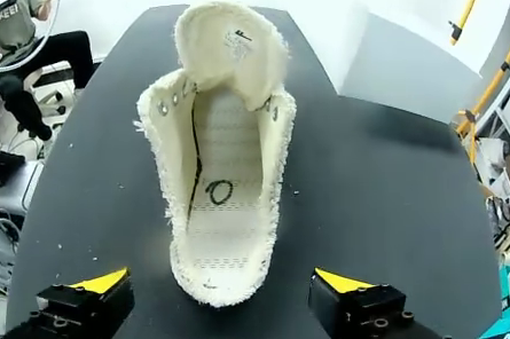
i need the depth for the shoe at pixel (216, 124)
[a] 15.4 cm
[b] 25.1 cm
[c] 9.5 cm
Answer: b
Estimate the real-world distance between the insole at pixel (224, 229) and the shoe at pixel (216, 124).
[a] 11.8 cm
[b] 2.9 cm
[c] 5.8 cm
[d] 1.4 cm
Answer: a
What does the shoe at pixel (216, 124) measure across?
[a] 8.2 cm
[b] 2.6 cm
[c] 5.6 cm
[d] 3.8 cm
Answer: a
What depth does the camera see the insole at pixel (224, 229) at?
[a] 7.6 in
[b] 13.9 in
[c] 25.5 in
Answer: a
